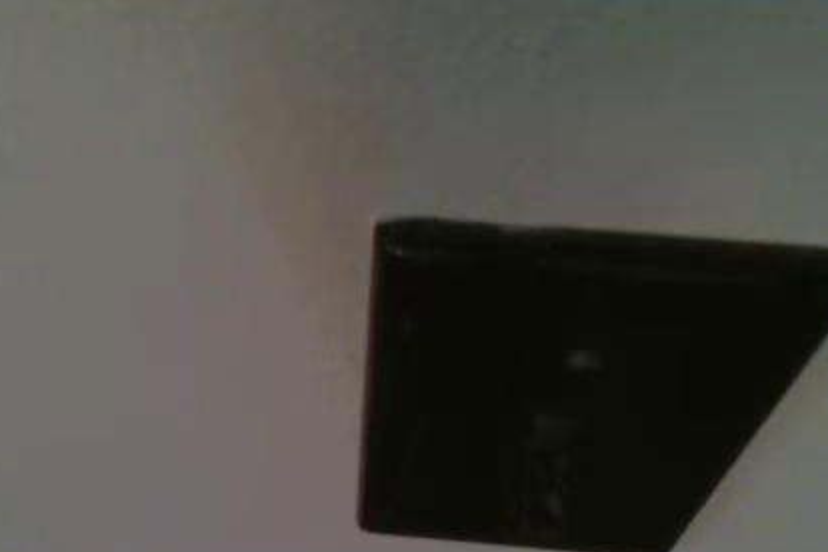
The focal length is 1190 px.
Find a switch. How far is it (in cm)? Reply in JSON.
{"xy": [577, 395], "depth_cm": 20.4}
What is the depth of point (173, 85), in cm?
15.3
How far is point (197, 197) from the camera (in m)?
0.174
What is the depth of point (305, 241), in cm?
18.0
